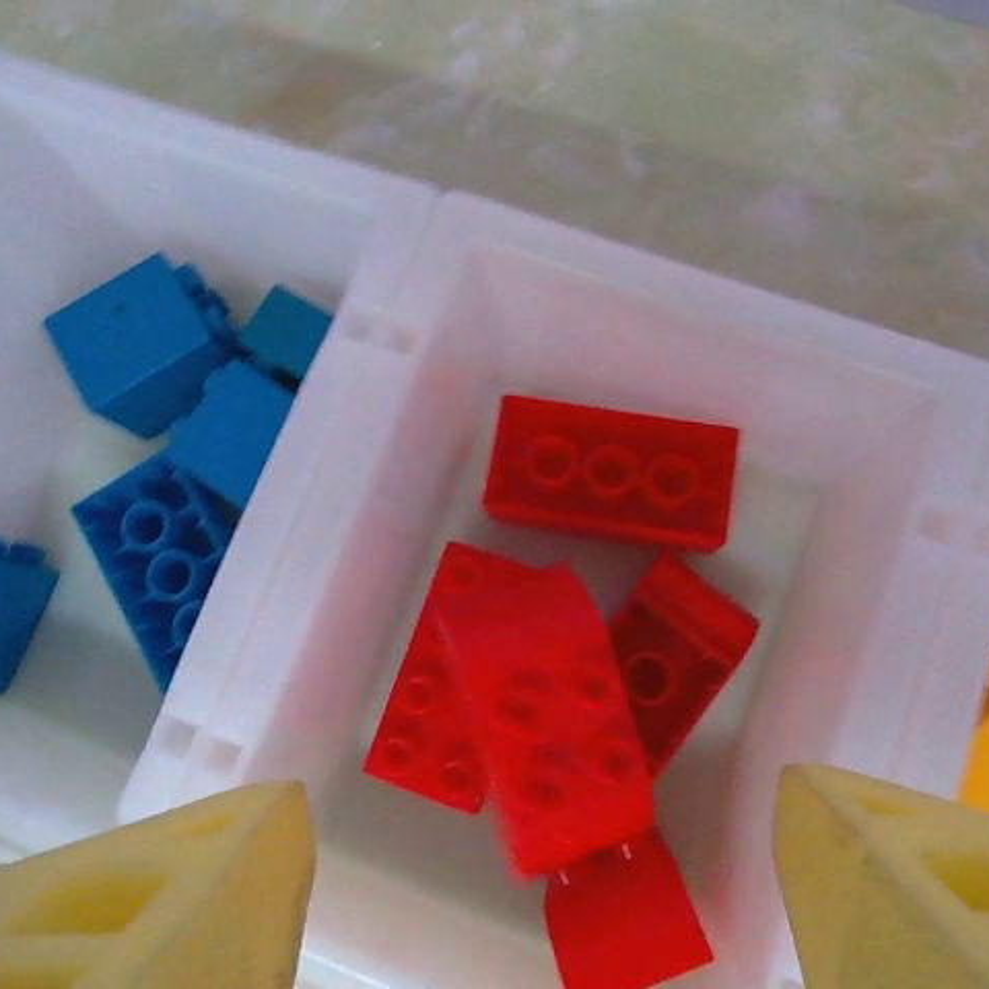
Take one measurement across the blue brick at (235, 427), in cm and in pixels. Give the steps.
Physical size ≈ 3.2 cm
Edges: (200, 480), (268, 378)
Size in pixels = √((268 - 200)² + (480 - 378)²) = 123 px
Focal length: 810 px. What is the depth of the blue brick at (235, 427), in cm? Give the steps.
Depth = focal length × physical size / size in pixels = 810 × 3.2 / 123 = 21.1 cm
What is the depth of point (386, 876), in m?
0.215
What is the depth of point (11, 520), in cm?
23.8
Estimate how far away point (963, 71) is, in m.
0.257
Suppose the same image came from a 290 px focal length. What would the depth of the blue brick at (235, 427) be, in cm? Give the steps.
Depth = focal length × physical size / size in pixels = 290 × 3.2 / 123 = 7.5 cm
